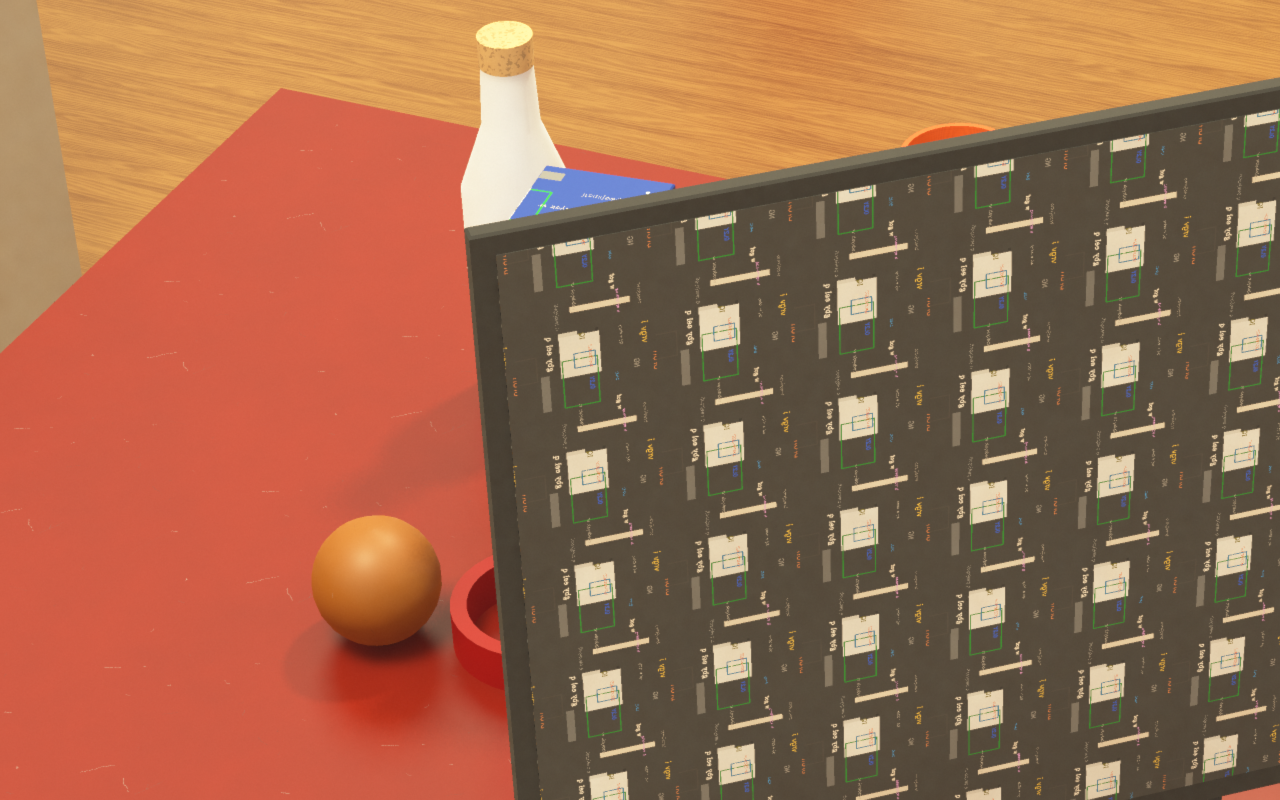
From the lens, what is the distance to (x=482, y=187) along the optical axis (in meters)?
1.85

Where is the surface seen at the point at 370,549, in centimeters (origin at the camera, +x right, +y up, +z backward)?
(-13.6, -7.5, -173.7)

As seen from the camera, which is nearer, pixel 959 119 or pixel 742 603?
pixel 742 603

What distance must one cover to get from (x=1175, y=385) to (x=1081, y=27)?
278.8 cm

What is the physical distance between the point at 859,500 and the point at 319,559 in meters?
0.50

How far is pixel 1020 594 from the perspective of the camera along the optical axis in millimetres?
1363

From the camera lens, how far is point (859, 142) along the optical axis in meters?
3.87

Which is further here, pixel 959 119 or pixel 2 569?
pixel 959 119

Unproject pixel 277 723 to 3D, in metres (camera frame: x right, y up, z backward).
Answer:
(-0.182, -0.162, -1.729)

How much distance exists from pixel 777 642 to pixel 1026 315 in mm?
165

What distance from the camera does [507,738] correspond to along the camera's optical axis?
1.71m

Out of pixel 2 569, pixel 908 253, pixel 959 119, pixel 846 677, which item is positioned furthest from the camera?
pixel 959 119

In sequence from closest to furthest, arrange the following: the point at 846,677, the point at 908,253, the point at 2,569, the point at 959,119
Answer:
1. the point at 908,253
2. the point at 846,677
3. the point at 2,569
4. the point at 959,119

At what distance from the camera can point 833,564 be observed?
1.33 metres

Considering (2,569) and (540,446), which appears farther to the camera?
(2,569)

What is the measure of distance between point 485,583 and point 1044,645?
47.1cm

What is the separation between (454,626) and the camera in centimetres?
175.2

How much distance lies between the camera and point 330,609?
1745mm

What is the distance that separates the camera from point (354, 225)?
2110 millimetres

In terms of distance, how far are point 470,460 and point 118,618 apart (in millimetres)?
221

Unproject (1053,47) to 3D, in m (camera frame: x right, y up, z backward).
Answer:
(0.483, 0.412, -4.026)

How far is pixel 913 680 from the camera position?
137.3cm

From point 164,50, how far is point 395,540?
2.46 meters
